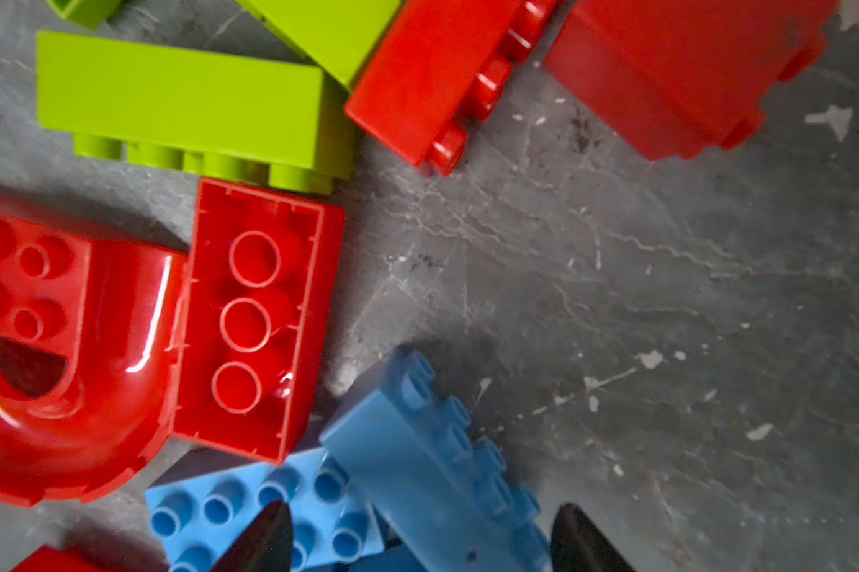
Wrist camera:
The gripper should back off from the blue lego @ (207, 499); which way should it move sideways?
right
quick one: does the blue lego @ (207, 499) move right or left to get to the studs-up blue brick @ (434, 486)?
right
